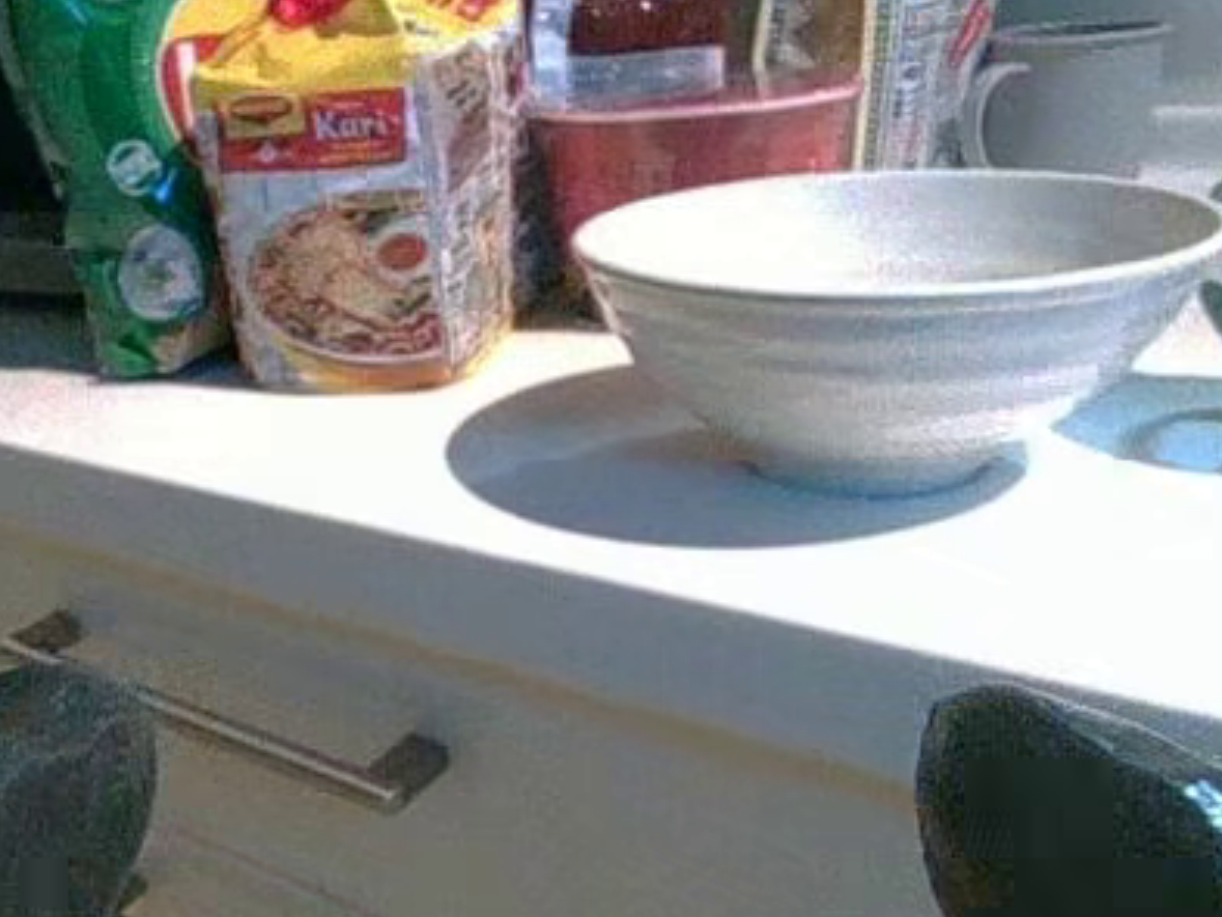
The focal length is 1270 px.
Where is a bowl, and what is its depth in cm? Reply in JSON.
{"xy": [900, 318], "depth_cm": 27.6}
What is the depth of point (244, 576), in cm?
39.9
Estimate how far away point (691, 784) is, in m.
0.327
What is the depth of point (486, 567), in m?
0.336
